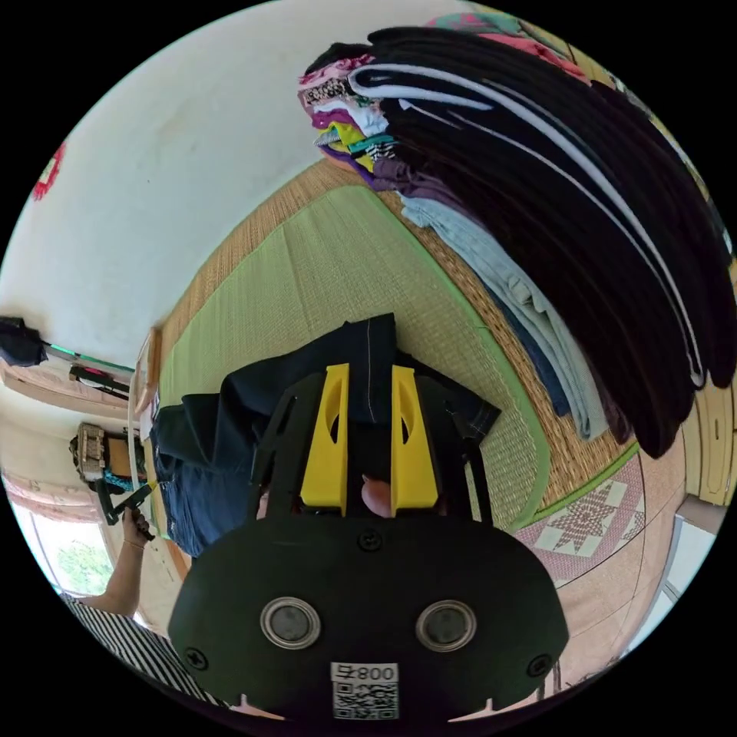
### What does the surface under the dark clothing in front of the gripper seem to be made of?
It seems to be made of woven straw or a similar woven fibre.

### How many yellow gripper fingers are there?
There are two yellow gripper fingers.

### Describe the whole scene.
A wide, round fisheye view shows a black and yellow gripper over dark blue clothing on a green woven mat. Piles of folded clothes, many of them dark, are stacked on the right side. On the left there is a pale wall, a bright window and the arm of a person in a striped top holding a device.

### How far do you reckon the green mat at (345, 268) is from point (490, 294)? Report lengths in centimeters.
25 cm

